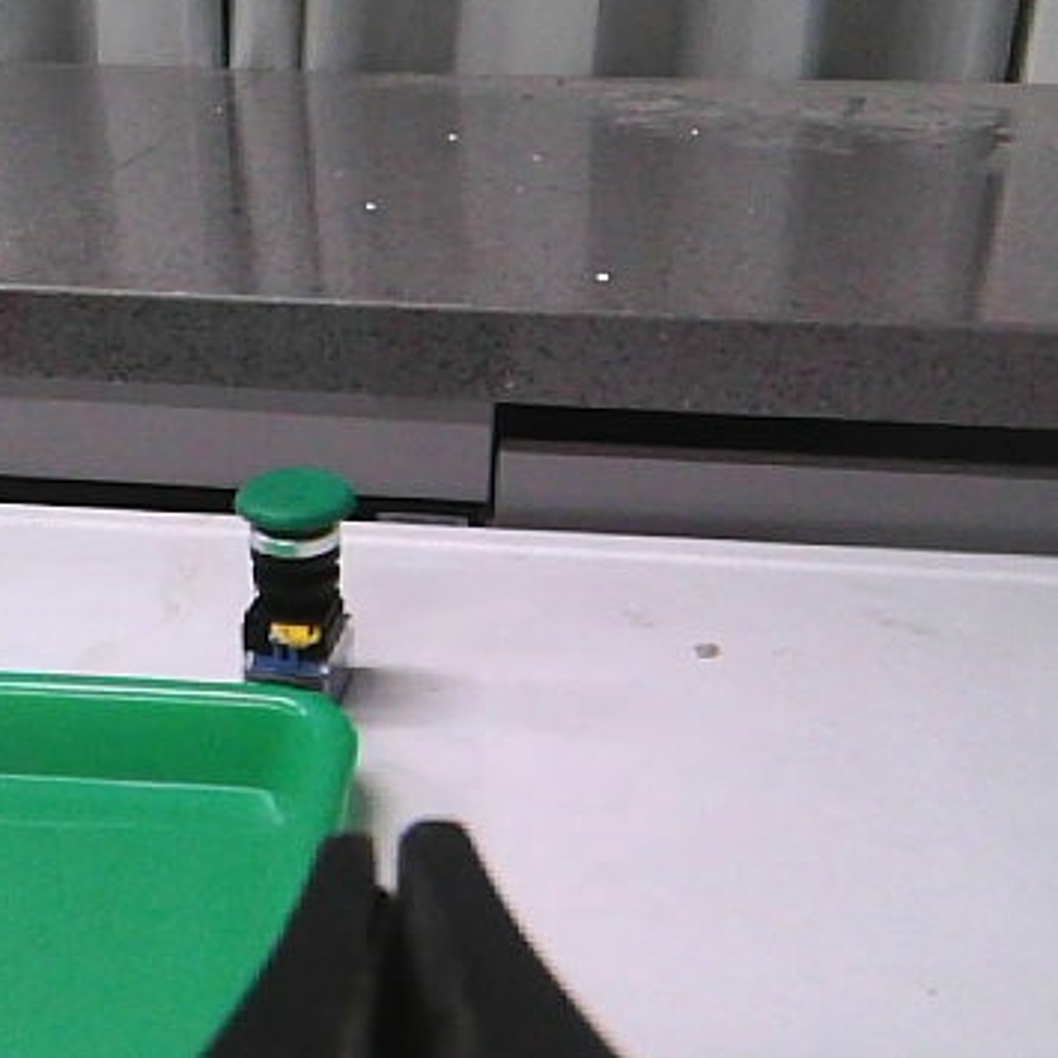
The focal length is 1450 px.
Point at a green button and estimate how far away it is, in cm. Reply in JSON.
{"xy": [302, 499], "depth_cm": 45.5}
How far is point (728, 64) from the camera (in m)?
1.136
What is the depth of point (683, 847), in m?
0.417
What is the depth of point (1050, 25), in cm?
105.5
